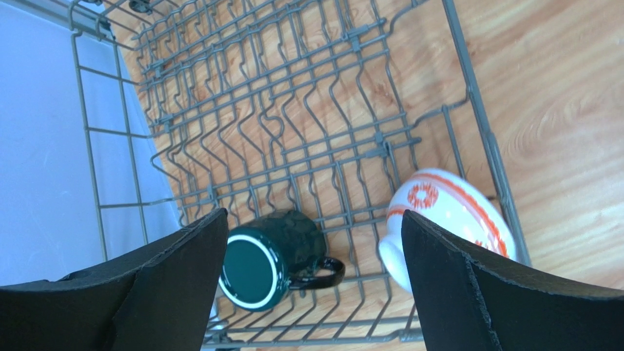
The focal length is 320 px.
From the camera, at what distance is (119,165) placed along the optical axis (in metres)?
0.459

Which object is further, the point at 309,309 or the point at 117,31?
the point at 117,31

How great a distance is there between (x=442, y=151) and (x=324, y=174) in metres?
0.128

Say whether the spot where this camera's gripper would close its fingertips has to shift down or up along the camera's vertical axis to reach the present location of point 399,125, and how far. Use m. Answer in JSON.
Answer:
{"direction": "up", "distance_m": 0.075}

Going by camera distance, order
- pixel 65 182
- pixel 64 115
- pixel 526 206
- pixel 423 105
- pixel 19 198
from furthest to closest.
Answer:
pixel 64 115, pixel 65 182, pixel 19 198, pixel 423 105, pixel 526 206

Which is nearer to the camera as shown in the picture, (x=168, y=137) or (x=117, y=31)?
(x=168, y=137)

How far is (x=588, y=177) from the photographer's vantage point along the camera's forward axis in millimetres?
264

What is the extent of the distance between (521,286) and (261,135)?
1.186 ft

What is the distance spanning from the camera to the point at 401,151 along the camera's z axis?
328 mm

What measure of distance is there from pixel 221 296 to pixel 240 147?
0.652 feet

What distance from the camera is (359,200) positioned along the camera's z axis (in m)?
0.345

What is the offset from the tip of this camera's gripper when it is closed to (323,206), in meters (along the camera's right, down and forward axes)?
(0.009, 0.013, 0.213)

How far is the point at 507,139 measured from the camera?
0.949 ft

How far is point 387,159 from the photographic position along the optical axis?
33.5 centimetres

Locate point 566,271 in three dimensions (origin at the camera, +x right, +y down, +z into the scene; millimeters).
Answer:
(215, 80, 269)

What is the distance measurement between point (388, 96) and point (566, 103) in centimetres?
15.5

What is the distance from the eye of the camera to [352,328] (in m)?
0.346

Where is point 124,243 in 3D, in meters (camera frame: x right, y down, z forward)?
(-0.255, 0.087, 0.416)

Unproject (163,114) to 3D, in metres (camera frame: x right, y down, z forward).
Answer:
(-0.229, -0.096, 0.471)

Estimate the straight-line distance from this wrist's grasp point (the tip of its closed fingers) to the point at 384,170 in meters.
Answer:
0.202

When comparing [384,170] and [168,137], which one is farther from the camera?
[168,137]

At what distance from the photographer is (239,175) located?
1.352 feet

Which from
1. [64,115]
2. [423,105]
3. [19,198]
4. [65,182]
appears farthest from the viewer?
[64,115]

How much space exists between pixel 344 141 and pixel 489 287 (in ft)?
0.943

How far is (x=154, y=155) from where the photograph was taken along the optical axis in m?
0.474

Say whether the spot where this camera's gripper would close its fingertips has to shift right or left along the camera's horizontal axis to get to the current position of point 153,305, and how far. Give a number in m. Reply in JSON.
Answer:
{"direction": "left", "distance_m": 0.041}

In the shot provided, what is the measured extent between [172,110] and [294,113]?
0.204 meters
